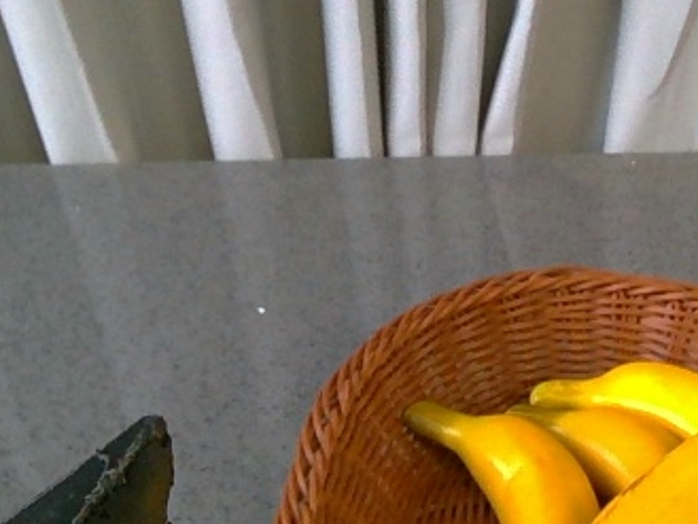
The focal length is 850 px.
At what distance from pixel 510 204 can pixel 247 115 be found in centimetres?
22.2

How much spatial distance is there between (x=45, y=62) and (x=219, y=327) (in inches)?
11.28

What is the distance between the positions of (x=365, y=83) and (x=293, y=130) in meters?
0.088

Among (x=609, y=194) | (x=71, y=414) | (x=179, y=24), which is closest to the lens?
(x=71, y=414)

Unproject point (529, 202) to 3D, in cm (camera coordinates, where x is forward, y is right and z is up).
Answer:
(61.8, 13.4, 4.4)

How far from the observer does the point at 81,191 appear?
0.687 meters

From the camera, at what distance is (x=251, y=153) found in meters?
0.704

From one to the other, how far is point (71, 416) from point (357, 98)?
1.070ft

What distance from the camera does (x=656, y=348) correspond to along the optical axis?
0.401 m

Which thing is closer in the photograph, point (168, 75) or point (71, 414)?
point (71, 414)

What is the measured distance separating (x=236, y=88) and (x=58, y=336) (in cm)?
24.4

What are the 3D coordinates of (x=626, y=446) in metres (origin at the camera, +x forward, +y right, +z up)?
(0.346, 0.117, -0.078)

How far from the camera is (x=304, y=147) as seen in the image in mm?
725

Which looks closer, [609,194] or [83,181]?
[609,194]

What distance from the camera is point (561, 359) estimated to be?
42.0 centimetres

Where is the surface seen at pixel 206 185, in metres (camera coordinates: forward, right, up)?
(0.679, -0.109, 0.060)

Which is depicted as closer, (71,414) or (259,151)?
(71,414)

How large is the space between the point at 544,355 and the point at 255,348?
0.172 m

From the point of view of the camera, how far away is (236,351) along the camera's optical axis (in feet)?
1.644

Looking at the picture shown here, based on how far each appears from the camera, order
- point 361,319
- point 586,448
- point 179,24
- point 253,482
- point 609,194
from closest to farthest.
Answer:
point 586,448
point 253,482
point 361,319
point 609,194
point 179,24

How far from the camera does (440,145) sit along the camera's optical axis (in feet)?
2.235

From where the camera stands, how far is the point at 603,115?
67.3 centimetres

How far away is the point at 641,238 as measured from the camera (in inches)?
22.26
